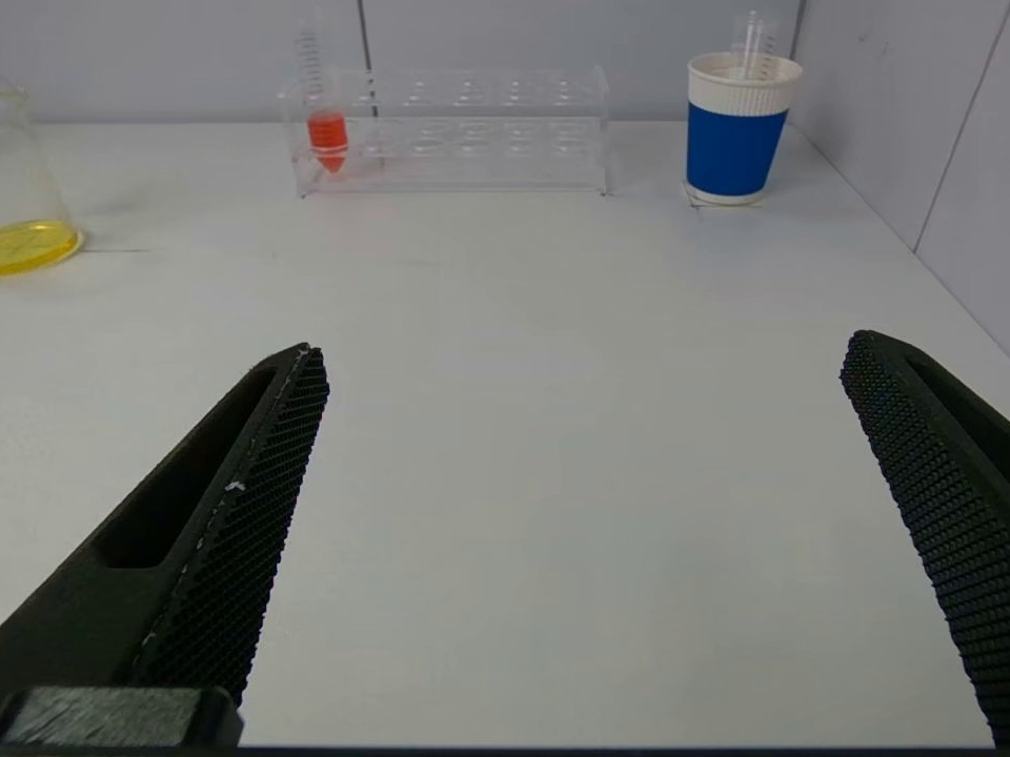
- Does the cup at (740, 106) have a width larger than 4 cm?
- yes
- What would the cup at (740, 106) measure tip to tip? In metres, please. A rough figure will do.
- Around 0.09 m long.
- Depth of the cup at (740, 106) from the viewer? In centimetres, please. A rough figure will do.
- 45 cm, roughly.
